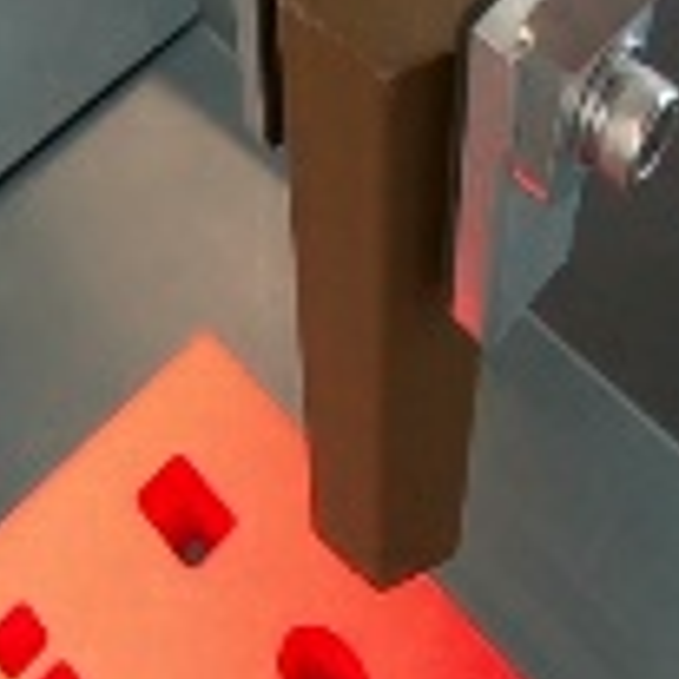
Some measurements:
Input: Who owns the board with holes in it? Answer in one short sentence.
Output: The photo can't show who owns it.
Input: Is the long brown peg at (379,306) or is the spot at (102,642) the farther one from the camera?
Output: The spot at (102,642)
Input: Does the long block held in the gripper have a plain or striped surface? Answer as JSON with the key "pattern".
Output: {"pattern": "plain"}
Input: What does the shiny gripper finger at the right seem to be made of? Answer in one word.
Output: Metal
